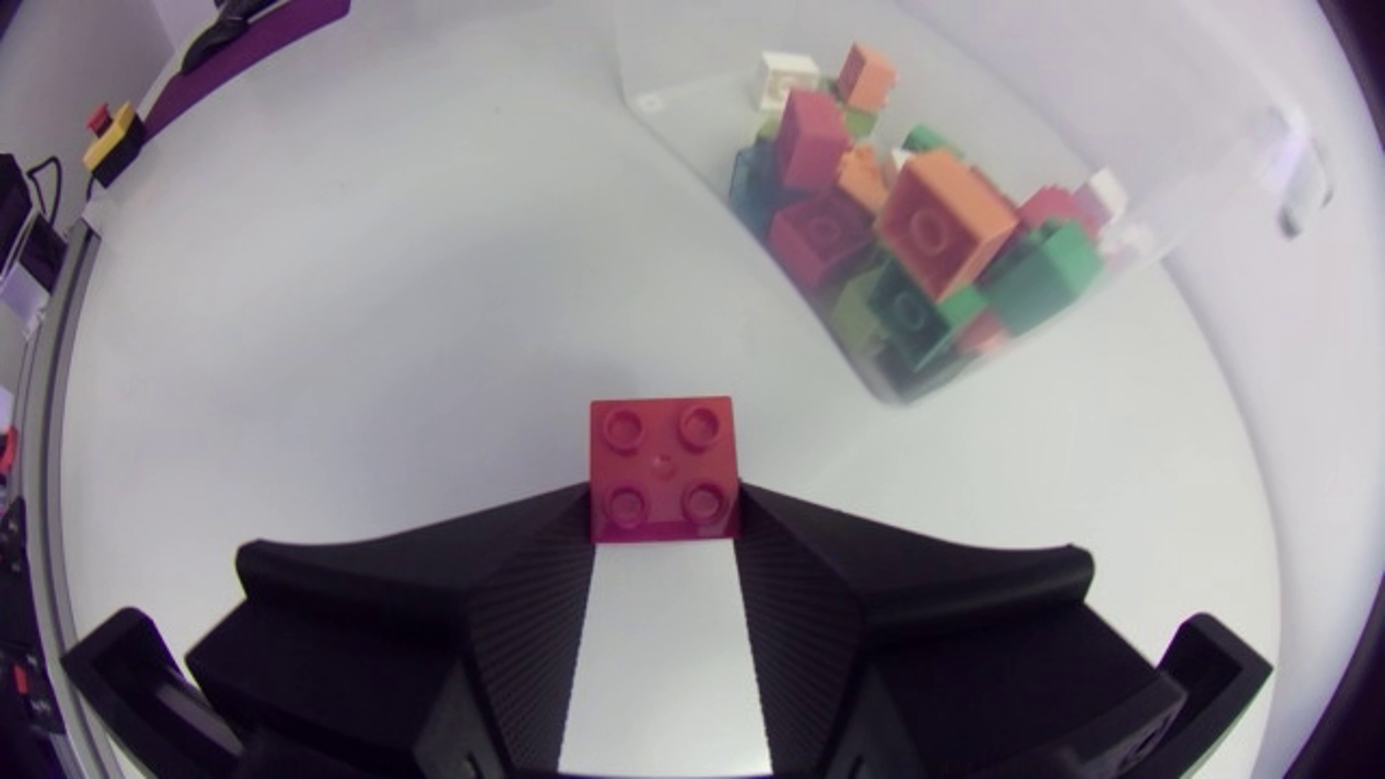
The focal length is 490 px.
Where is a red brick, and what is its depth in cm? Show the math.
Position in the image: (667, 470)
Endpoints: (590, 472), (737, 468)
Apparent span = √((737 - 590)² + (472 - 468)²) = 147 px
Physical span ≈ 3.0 cm
Depth = focal length × physical span / apparent span = 490 × 3.0 / 147 = 10.0 cm
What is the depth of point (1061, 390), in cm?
19.7
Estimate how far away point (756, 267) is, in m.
0.211
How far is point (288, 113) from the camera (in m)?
0.258
